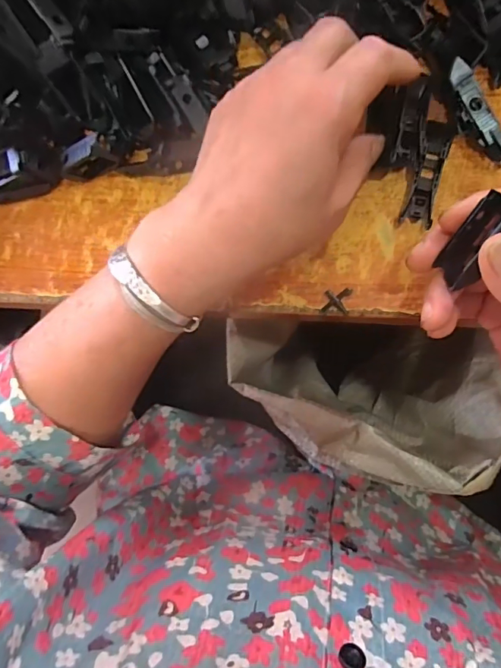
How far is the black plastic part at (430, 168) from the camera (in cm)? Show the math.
Edge pixels: (440, 122), (414, 222)
True span ≈ 6.5 cm
Apparent span = sqrt((440 - 414)^2 + (222 - 122)^2) = 103 px
Focal length ≈ 470 px
Depth = focal length * true span / apparent span = 470 * 6.5 / 103 = 29.7 cm
